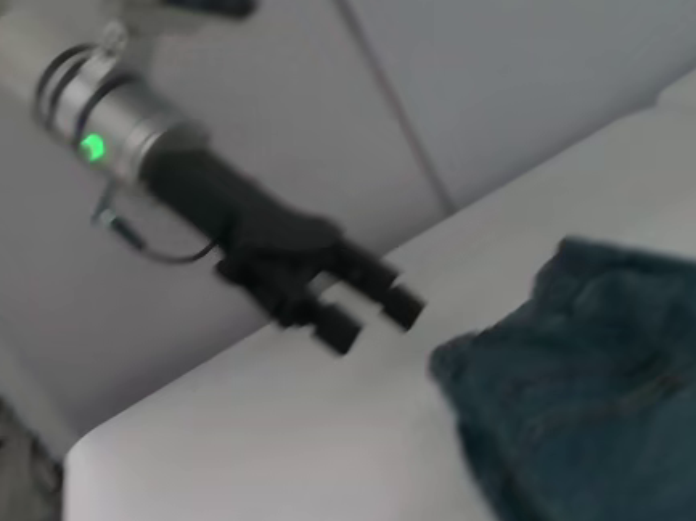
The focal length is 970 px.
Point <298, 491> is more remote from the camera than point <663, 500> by sixteen centimetres.
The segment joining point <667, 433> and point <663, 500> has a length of five centimetres.
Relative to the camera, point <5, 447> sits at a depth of three hundred six centimetres.
